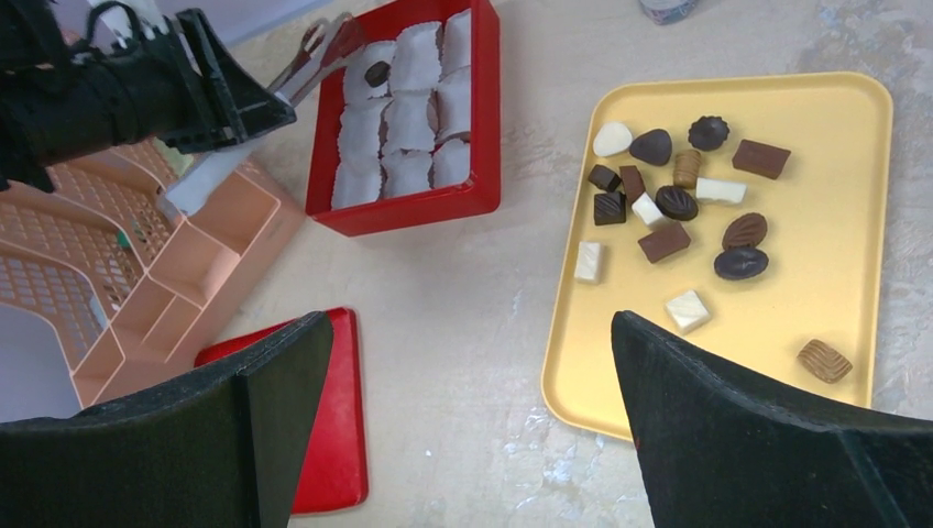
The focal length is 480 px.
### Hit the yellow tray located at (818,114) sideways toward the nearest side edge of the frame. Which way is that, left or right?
right

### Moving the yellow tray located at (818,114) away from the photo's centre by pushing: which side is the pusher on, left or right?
left

